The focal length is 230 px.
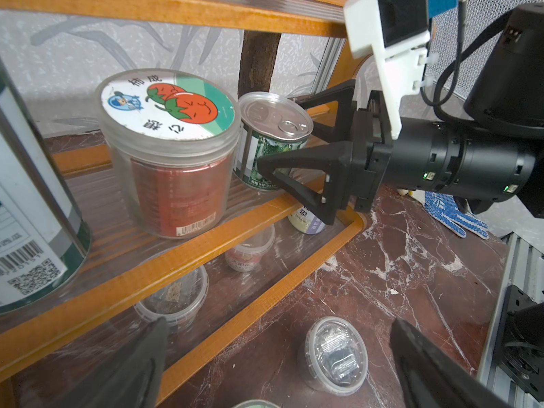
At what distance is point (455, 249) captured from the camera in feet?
1.644

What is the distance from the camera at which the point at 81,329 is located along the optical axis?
0.131 meters

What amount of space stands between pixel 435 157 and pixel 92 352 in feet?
1.218

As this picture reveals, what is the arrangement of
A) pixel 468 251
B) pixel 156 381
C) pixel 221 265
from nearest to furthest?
1. pixel 156 381
2. pixel 221 265
3. pixel 468 251

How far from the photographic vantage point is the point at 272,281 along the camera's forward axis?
34.4 cm

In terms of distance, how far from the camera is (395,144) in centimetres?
18.0

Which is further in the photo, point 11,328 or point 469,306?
point 469,306

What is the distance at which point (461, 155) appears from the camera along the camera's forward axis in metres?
0.171

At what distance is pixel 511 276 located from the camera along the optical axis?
1.604ft

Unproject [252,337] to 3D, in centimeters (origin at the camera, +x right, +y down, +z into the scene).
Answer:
(-2.5, 15.9, 29.3)

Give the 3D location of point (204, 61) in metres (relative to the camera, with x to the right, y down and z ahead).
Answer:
(-0.158, -0.315, 0.542)

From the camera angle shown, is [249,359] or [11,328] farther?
[249,359]

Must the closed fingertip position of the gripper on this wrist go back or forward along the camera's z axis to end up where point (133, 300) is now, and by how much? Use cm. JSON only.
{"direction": "forward", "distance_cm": 5.1}

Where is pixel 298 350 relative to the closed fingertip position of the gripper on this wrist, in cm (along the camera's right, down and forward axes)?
(3.2, 12.8, 20.2)

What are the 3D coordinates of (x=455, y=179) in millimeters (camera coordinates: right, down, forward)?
(145, -18, 178)

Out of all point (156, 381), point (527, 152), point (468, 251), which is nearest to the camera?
point (156, 381)

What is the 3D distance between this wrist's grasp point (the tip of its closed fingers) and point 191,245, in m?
0.105

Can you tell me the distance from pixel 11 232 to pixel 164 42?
494 mm

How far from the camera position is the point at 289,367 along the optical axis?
0.283m

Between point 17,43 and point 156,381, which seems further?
point 17,43

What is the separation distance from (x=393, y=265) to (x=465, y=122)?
1.010 feet

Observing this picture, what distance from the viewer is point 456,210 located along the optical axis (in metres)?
0.587

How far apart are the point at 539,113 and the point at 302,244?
310 mm

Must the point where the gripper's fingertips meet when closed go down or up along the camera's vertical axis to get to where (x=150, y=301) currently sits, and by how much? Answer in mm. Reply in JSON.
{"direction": "down", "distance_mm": 35}

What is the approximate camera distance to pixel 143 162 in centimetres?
12.7

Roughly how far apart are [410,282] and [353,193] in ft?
1.086

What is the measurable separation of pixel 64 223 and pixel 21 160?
0.045 m
